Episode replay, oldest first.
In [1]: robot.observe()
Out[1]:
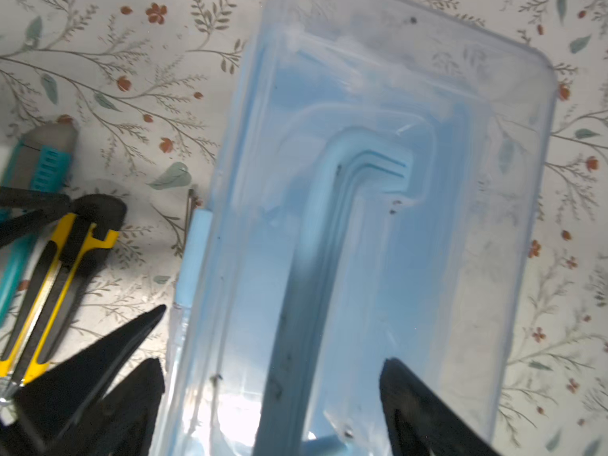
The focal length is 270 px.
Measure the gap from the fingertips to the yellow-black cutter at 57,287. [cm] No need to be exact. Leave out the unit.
19
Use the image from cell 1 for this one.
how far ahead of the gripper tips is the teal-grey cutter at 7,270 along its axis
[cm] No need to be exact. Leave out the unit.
10
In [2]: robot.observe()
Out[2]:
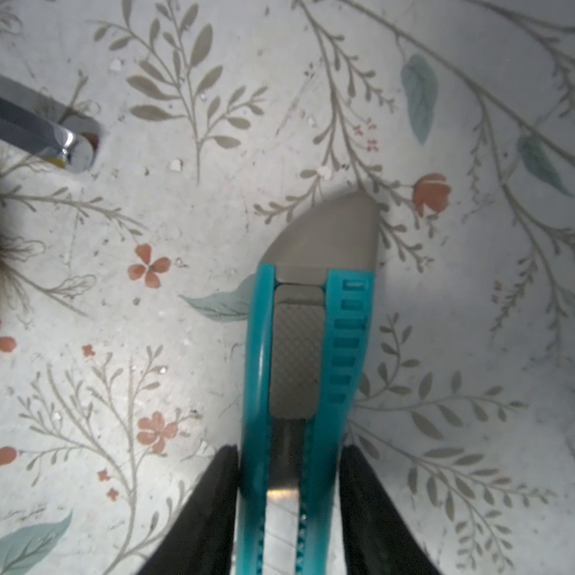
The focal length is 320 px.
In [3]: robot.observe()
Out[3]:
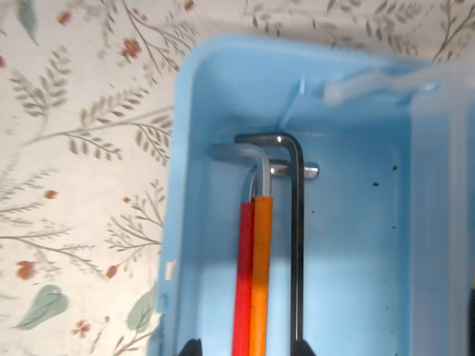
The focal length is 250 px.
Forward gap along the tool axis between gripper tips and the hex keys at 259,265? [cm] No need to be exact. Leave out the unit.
7
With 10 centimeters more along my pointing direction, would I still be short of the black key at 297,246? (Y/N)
N
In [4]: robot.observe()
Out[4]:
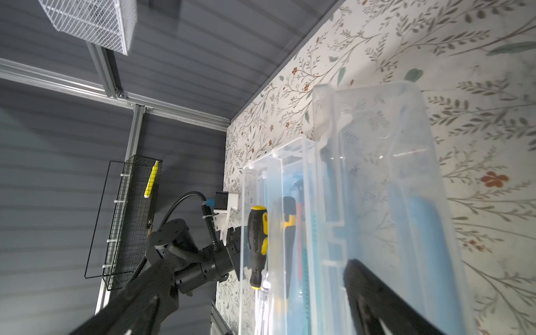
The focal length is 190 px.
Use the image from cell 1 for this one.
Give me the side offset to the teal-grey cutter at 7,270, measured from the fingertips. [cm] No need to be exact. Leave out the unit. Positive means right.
-19
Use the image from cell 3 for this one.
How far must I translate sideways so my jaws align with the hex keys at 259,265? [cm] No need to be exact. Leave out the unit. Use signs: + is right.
1
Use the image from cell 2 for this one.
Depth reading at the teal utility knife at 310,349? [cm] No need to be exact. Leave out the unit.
8
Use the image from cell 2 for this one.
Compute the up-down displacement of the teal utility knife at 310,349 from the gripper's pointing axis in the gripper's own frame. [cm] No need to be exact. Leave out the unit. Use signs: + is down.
-3
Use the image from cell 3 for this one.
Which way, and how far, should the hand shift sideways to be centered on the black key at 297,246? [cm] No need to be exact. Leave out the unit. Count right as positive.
3
